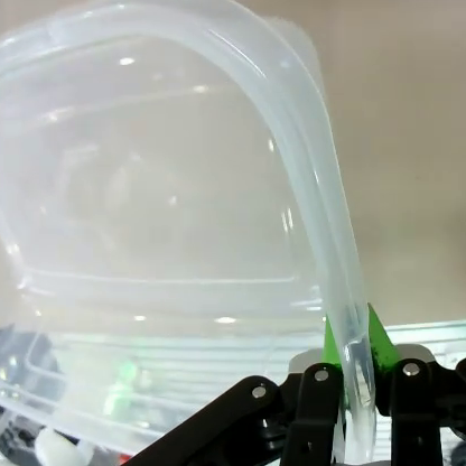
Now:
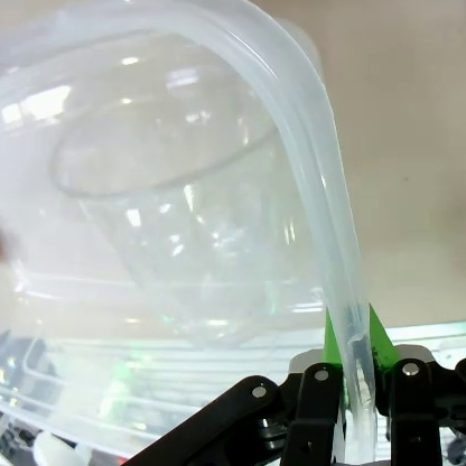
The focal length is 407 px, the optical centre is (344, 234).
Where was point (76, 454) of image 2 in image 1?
[78, 451]
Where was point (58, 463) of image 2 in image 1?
[59, 460]
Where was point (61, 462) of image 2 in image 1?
[62, 459]
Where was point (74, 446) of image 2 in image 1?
[76, 442]
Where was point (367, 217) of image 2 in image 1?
[379, 214]
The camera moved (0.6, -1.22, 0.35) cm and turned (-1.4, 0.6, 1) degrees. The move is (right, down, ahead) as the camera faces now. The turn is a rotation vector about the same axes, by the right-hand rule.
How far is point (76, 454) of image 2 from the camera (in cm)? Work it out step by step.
Match in image 1: (78, 451)
Lens distortion: too large to triangulate
Depth by eye ~ 55.0 cm
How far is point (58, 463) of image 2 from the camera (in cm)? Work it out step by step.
Match in image 1: (59, 460)
Lens distortion: too large to triangulate
Depth by eye ~ 50.8 cm
